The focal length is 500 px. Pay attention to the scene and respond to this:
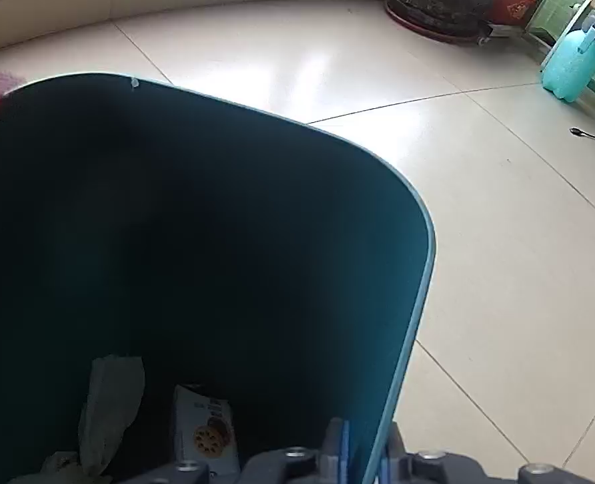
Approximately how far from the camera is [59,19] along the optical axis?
744 millimetres

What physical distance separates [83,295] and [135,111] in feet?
0.367

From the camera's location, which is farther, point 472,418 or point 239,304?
point 472,418

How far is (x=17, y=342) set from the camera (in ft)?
0.759

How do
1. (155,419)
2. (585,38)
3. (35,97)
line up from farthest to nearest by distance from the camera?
1. (585,38)
2. (155,419)
3. (35,97)

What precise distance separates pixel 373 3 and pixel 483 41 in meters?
0.303

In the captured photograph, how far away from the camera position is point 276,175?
0.622 ft

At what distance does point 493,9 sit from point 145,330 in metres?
1.215

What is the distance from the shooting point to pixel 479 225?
64.7 centimetres

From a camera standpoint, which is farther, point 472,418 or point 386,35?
point 386,35

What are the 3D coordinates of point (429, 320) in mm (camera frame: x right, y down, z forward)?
(142, 83, 514)

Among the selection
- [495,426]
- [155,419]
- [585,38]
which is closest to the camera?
[155,419]

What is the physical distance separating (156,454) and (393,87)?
2.425ft

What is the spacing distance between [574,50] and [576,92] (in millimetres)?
117

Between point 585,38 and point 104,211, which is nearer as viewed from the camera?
point 104,211

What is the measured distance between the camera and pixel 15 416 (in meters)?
0.244

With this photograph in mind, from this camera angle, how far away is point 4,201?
184mm

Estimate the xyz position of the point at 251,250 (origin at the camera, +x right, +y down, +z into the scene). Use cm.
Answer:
(-2.1, 0.3, 22.0)

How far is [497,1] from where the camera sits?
1.101m

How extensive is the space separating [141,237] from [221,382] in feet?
0.397

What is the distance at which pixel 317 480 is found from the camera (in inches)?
3.35

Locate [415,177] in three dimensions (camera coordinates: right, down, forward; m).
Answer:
(0.164, -0.093, 0.682)

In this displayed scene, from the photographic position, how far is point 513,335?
20.67 inches
